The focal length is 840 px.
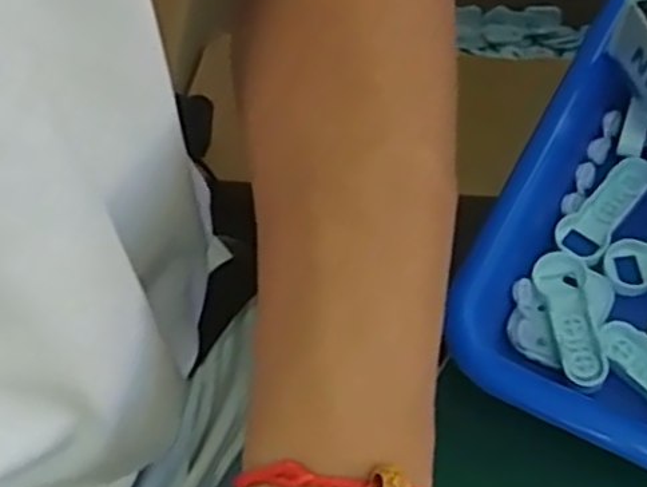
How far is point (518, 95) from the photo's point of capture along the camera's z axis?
62.1 cm

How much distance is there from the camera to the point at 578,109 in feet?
1.031

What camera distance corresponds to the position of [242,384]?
1.280ft

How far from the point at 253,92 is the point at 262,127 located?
0.39 inches

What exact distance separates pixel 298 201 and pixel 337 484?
0.238 ft

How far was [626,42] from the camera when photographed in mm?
302

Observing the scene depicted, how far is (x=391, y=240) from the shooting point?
0.215 m

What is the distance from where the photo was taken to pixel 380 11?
0.229 metres

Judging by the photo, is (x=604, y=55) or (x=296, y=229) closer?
(x=296, y=229)

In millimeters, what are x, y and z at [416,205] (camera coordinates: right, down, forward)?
(24, -10, 220)

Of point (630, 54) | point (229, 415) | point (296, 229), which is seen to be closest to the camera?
point (296, 229)

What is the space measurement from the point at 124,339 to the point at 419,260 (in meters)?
0.078

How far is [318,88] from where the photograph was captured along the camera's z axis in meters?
0.222

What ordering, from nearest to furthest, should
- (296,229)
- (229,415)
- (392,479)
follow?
1. (392,479)
2. (296,229)
3. (229,415)

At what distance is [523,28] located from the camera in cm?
84.8

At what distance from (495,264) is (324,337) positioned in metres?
0.105

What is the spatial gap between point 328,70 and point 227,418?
20.4cm

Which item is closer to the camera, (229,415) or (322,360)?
(322,360)

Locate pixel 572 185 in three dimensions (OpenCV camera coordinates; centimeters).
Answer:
(9.5, -2.2, 31.5)

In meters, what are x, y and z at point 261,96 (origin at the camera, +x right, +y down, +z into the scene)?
(-0.017, -0.040, 0.228)

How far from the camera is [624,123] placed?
0.311 meters

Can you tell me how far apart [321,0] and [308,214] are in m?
0.057
